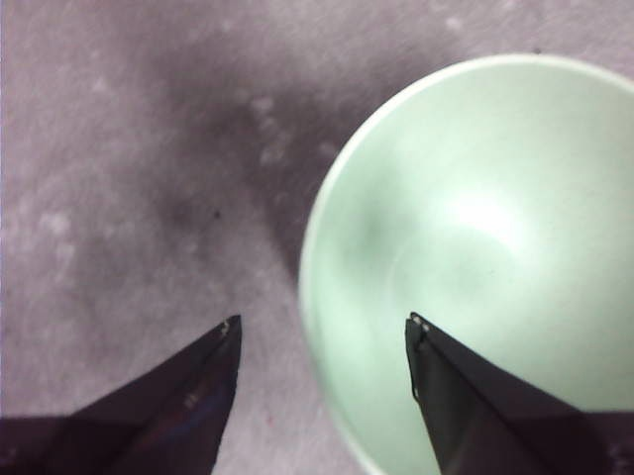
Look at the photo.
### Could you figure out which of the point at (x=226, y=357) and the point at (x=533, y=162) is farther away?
the point at (x=533, y=162)

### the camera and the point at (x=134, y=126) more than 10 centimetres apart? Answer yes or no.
yes

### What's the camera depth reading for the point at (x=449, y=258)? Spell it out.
twenty-three centimetres

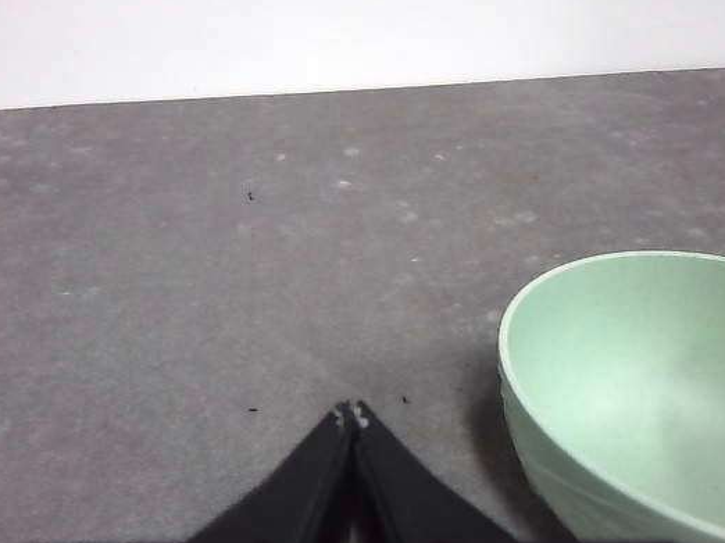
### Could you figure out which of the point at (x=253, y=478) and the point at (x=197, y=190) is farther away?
the point at (x=197, y=190)

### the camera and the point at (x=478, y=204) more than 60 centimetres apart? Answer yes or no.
no

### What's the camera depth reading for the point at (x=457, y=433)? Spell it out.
twenty-nine centimetres

